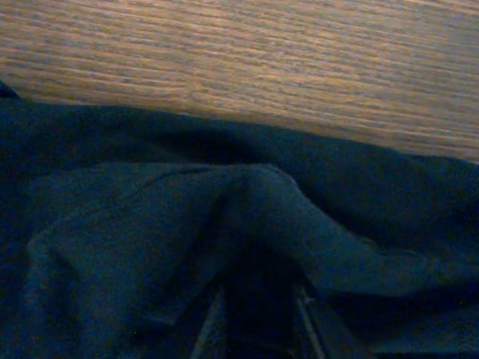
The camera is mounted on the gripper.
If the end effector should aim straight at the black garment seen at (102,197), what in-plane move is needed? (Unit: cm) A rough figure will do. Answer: 5 cm left / 3 cm up
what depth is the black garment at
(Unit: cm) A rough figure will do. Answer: about 9 cm
